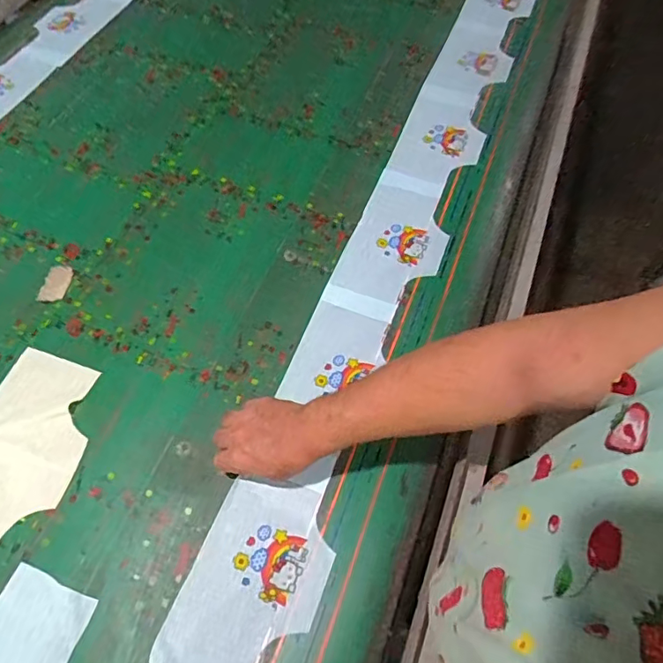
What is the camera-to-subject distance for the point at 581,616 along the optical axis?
296mm

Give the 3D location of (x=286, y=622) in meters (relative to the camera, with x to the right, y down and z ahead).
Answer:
(-0.051, 0.328, 0.576)

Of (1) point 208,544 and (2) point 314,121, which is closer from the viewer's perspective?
(1) point 208,544

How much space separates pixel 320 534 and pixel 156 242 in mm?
534

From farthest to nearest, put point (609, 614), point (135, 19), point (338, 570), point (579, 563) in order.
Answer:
point (135, 19)
point (338, 570)
point (579, 563)
point (609, 614)

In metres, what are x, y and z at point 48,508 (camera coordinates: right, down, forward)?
(-0.353, 0.220, 0.626)

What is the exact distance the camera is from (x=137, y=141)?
3.194 ft

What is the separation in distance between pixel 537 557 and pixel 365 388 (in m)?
0.230

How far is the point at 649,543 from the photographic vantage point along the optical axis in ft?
0.939

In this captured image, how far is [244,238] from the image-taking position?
85.0cm

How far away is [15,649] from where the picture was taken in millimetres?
551

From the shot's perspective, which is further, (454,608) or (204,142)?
(204,142)

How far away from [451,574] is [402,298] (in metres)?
0.423

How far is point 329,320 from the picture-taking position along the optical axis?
77.4 cm

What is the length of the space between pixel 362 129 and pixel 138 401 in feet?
2.135

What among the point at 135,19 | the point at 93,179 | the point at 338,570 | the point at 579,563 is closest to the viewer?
the point at 579,563

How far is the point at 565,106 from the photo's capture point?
1.103 meters

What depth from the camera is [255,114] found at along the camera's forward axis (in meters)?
1.015

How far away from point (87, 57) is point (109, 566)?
3.411 ft

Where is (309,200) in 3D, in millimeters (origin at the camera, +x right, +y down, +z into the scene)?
(-39, -233, 906)

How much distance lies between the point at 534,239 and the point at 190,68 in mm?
799

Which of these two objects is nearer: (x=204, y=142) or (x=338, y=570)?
(x=338, y=570)

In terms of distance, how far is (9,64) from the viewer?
3.433 feet
